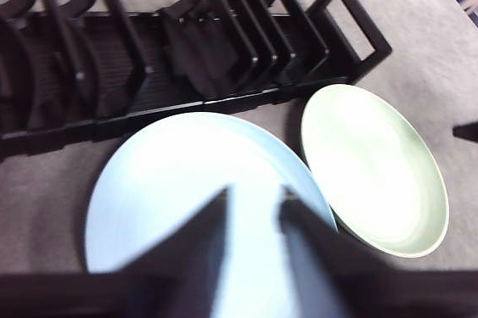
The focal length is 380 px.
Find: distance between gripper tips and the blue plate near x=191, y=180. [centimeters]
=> 19.5
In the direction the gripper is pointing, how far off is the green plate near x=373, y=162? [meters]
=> 0.285
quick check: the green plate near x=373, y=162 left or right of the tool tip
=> right
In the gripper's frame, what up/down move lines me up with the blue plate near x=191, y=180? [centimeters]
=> down 8.7
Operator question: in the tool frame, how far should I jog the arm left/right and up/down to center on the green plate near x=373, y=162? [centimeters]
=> right 13.5, then down 13.0
